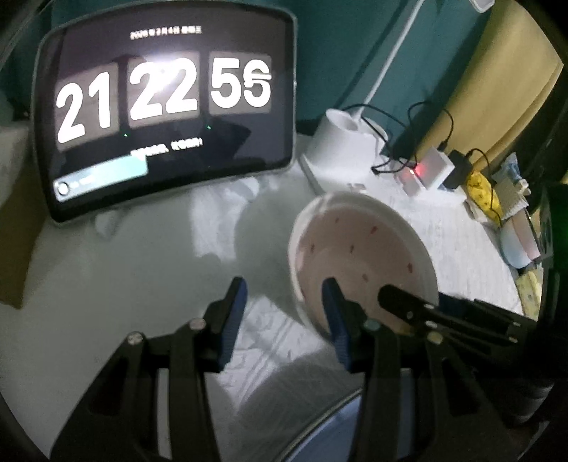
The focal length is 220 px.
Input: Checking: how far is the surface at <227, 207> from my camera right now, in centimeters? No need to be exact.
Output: Maybe 19 cm.
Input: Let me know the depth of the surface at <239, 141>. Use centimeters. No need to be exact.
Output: 18 cm.
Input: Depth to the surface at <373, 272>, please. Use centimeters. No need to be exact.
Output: Estimated at 18 cm.
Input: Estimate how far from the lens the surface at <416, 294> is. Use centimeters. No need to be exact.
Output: Estimated at 14 cm.
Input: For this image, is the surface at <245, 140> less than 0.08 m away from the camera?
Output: no
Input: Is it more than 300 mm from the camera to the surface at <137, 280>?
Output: no
